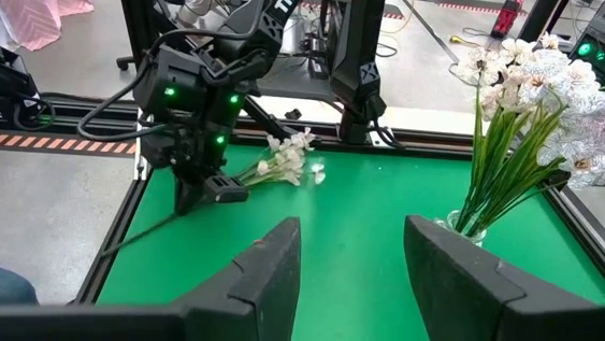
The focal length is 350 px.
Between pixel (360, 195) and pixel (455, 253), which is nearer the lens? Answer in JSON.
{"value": "pixel (455, 253)"}
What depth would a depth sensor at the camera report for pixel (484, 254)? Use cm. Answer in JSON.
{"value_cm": 7.3}
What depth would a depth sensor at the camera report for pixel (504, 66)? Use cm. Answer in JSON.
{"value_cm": 28.9}
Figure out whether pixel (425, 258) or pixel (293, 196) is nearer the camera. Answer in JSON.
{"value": "pixel (425, 258)"}
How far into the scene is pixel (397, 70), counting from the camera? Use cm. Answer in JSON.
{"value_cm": 300.1}
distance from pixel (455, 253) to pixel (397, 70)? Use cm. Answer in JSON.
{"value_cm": 316.1}
